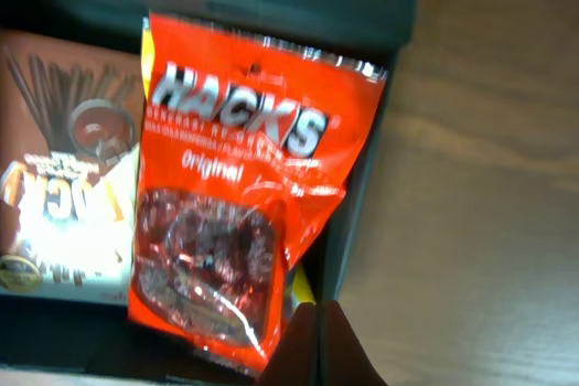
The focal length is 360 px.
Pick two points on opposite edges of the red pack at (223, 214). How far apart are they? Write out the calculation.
True size ~ 15.6 cm
Edges: (191, 341), (270, 38)
Size in the image = sqrt((270 - 191)**2 + (341 - 38)**2) = 313 px
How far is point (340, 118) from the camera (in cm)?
15.7
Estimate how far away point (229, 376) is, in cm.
18.7
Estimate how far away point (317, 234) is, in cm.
17.2
